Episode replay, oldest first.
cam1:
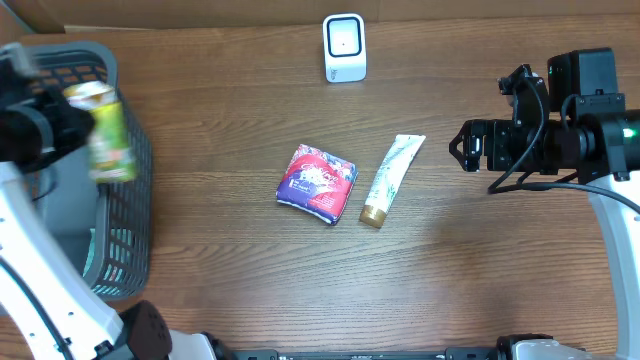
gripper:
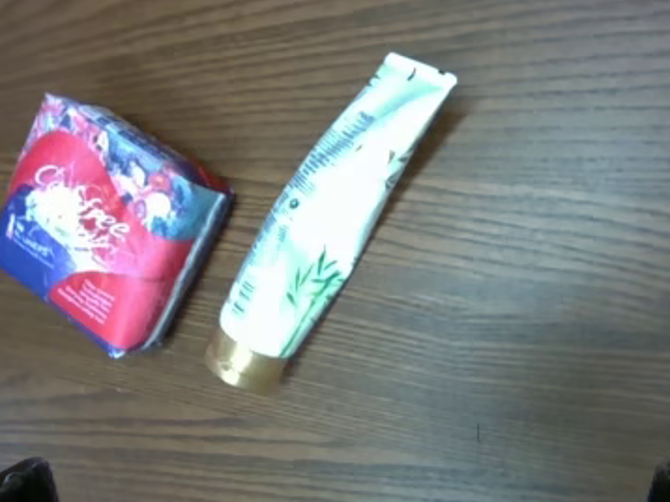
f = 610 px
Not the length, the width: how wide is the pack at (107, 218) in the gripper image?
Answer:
13.3 centimetres.
